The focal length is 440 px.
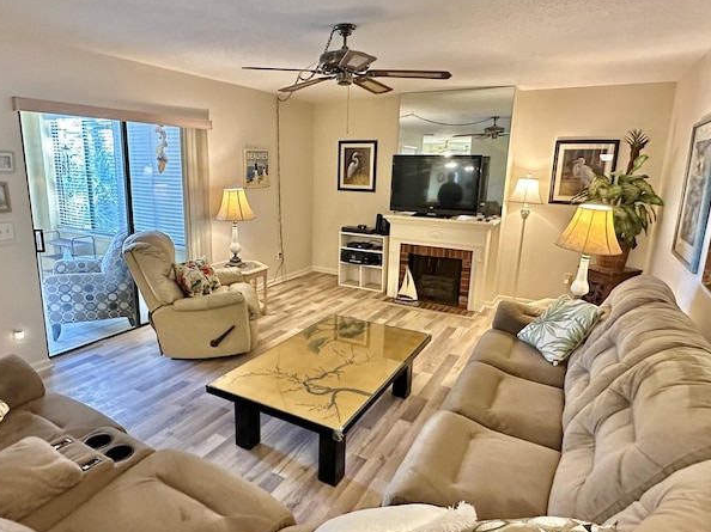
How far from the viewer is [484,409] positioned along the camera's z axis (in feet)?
6.61

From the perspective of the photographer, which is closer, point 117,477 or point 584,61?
point 117,477

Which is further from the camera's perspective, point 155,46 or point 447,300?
point 447,300

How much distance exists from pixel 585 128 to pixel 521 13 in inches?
103

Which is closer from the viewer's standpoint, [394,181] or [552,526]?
[552,526]

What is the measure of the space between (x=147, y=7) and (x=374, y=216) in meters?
3.90

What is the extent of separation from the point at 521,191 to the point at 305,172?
2.88m

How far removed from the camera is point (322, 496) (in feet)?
6.93

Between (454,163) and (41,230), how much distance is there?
13.0 ft

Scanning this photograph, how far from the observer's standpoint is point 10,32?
287 cm

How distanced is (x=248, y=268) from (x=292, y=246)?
1610mm

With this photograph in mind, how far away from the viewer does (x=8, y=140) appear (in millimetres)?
2969

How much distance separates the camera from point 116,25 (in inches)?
106

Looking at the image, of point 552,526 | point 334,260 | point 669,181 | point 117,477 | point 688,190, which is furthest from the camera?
point 334,260

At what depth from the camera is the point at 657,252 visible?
408 cm

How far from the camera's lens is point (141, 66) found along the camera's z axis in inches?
147

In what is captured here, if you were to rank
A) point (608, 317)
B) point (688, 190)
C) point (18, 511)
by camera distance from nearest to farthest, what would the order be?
1. point (18, 511)
2. point (608, 317)
3. point (688, 190)

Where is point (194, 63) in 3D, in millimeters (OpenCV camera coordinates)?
(-1380, -1731, 3738)

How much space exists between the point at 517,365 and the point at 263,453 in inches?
59.8

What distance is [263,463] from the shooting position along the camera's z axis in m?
2.34

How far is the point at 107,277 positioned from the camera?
3.91 metres

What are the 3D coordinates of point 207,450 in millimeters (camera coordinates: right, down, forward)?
(-826, 1029, 2413)

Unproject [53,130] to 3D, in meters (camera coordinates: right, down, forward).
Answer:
(-2.32, -1.04, 3.33)
